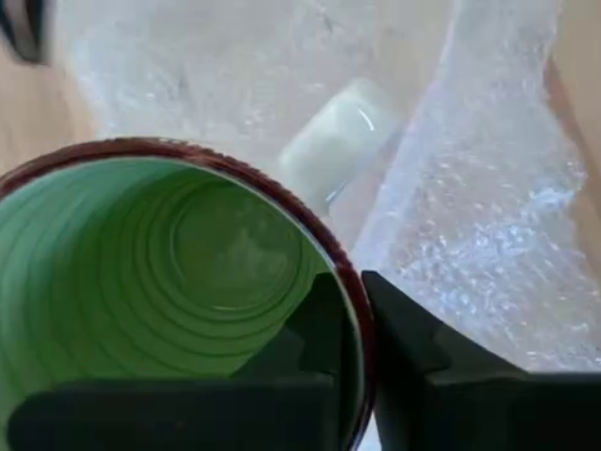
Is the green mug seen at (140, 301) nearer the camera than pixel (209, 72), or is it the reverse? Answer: the green mug seen at (140, 301)
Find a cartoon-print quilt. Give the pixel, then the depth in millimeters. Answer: no cartoon-print quilt in this image
